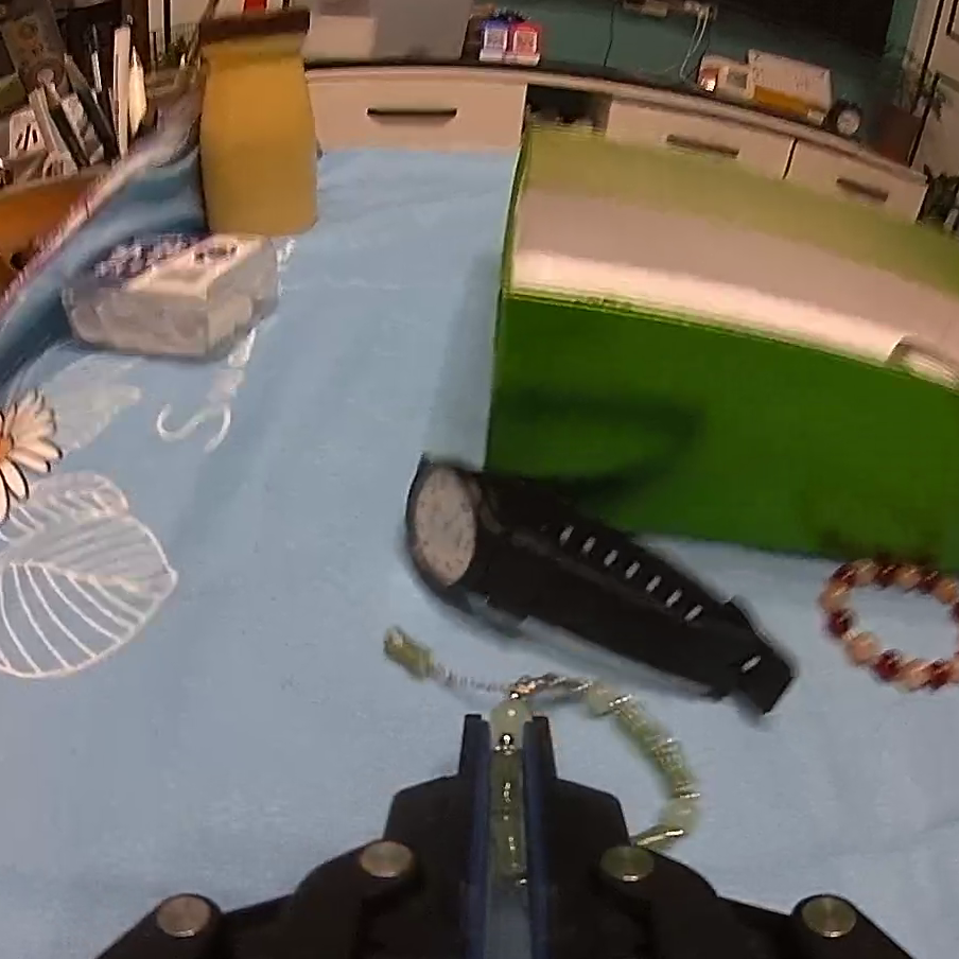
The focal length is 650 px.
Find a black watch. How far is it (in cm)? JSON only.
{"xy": [499, 540], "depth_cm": 15.2}
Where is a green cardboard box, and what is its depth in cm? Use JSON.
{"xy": [704, 329], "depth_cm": 13.8}
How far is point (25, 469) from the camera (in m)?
0.19
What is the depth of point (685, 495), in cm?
17.9
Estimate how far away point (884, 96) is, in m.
1.59
